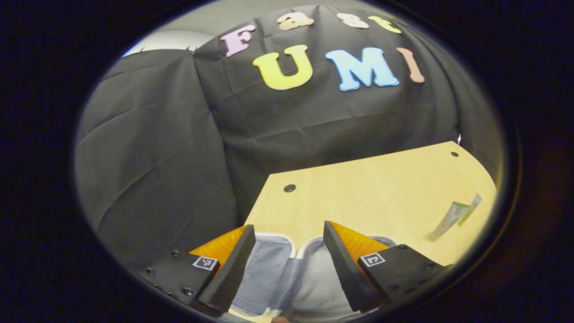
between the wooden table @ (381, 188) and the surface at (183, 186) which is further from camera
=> The surface at (183, 186)
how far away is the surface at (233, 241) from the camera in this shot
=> About 10.4cm
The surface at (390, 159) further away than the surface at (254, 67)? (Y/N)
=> N
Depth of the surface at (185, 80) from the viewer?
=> About 69.0cm
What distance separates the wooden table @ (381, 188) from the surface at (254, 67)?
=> About 108.9cm
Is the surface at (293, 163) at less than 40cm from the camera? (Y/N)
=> N
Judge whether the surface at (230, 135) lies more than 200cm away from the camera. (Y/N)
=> N
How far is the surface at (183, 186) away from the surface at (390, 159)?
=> About 115.3cm
